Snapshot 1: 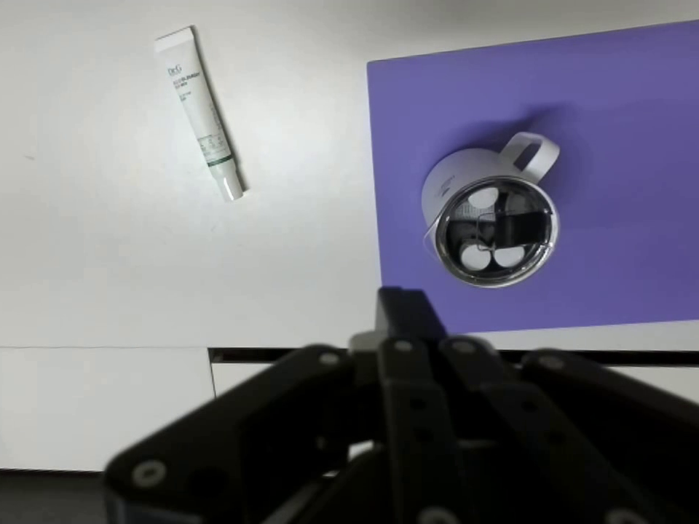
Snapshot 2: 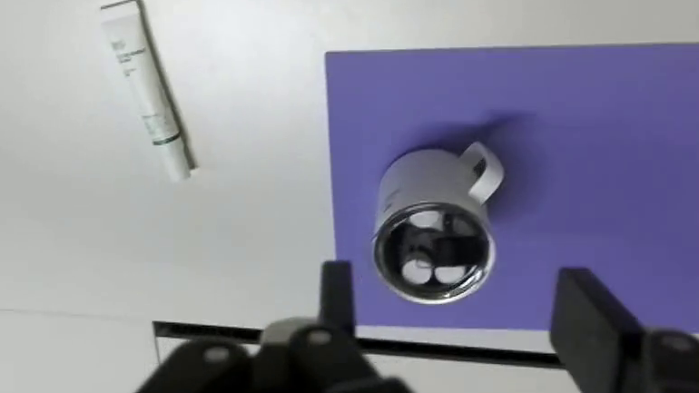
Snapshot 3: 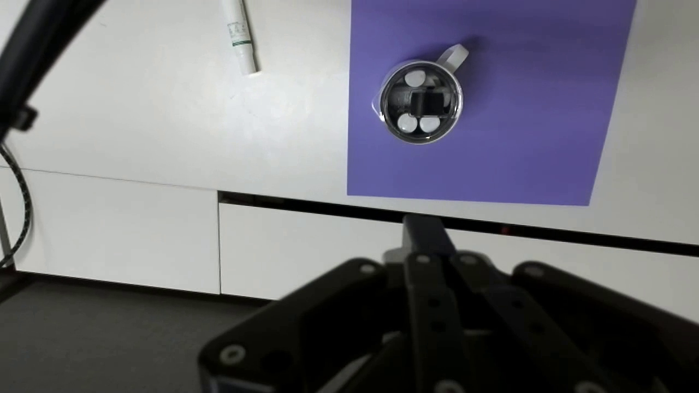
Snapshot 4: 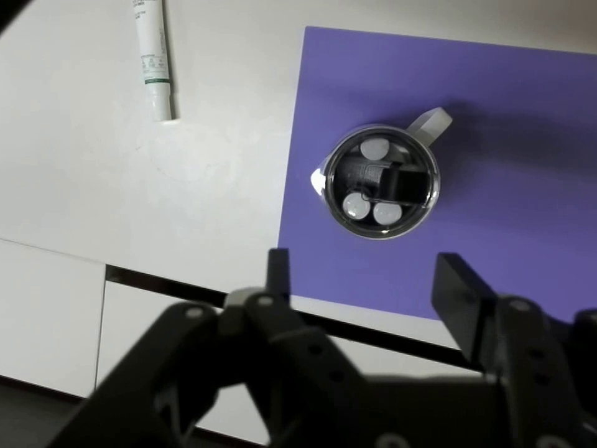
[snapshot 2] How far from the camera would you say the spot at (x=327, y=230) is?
22.9 inches
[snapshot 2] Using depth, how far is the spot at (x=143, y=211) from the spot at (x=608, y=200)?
15.6 inches
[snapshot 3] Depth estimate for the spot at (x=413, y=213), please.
22.2 inches
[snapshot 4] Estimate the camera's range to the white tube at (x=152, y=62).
16.3 inches
